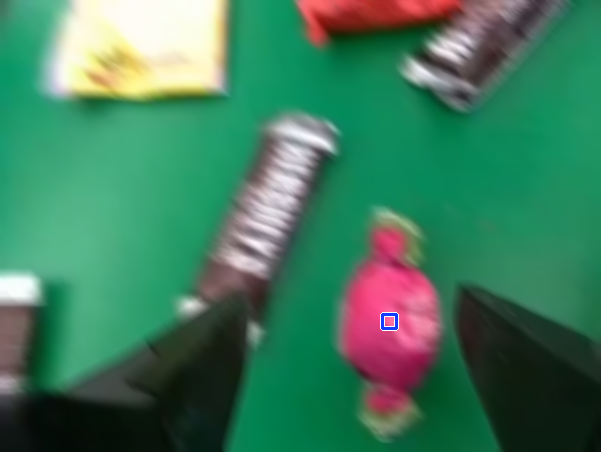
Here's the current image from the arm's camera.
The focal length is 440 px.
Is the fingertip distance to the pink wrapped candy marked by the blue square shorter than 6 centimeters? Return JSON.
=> {"estimate": true}
